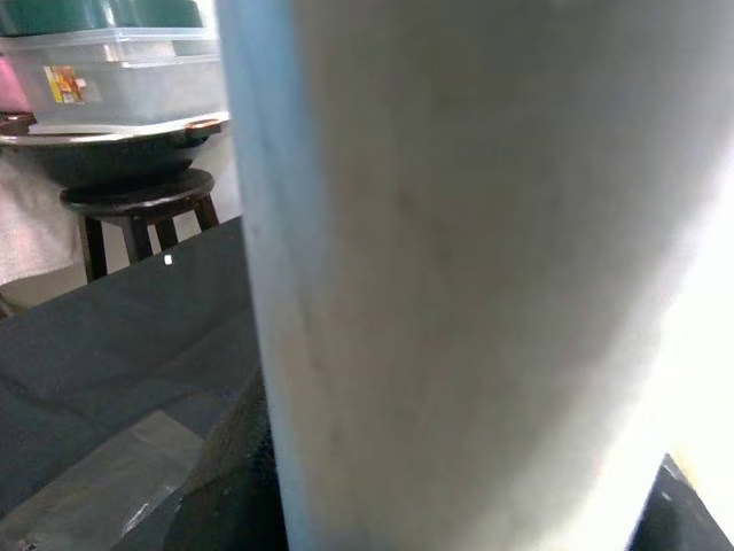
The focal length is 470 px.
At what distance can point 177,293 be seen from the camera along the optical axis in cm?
43.6

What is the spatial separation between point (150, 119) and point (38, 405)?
635 mm

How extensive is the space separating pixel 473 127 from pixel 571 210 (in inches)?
0.49

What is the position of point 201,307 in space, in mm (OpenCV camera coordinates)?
(-148, 33, 414)

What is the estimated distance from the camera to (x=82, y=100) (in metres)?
0.748

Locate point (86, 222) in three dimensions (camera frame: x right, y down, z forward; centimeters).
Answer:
(-53.3, -9.2, 87.9)

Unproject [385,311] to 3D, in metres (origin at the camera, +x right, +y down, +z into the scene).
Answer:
(0.002, 0.004, 0.050)

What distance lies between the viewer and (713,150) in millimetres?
44

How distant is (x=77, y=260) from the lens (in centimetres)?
90.7

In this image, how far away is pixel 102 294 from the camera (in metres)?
0.433

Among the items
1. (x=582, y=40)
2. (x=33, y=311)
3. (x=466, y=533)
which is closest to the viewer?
(x=582, y=40)

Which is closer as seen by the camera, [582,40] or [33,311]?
[582,40]

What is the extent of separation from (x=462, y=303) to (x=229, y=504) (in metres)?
0.041

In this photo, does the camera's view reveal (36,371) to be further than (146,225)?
No

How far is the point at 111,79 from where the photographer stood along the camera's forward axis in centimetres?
72.6

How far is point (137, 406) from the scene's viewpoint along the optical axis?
301 millimetres

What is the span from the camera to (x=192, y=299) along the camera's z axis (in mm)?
427

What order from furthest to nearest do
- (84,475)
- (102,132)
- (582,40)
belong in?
(102,132), (84,475), (582,40)

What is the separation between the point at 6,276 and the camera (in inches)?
31.82

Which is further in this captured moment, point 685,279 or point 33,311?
point 33,311

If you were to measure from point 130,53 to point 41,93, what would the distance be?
0.528ft

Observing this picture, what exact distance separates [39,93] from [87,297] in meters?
0.521

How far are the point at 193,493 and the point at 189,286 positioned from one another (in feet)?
1.352
